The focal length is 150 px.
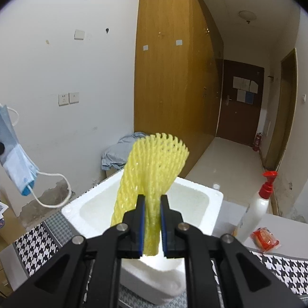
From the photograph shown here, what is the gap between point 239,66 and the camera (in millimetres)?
2587

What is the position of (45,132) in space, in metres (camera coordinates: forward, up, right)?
(0.796, 0.162, -0.756)

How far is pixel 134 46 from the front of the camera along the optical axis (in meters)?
1.23

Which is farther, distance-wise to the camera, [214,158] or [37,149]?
[214,158]

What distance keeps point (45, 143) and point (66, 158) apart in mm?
230

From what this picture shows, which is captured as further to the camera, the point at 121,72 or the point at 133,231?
the point at 121,72

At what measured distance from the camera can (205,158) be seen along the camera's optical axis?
238.8 centimetres

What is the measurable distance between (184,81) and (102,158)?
1.05m

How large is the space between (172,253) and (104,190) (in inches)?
6.82

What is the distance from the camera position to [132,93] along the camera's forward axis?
146.5cm

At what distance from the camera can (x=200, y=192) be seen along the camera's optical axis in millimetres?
216

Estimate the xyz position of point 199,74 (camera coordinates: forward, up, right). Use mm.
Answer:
(1389, 893, 508)

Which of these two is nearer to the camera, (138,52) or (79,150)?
(79,150)

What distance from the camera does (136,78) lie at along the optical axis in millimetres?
1395

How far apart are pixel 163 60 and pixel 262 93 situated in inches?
114.07

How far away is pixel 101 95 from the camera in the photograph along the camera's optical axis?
1.13 m

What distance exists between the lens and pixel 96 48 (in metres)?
0.90
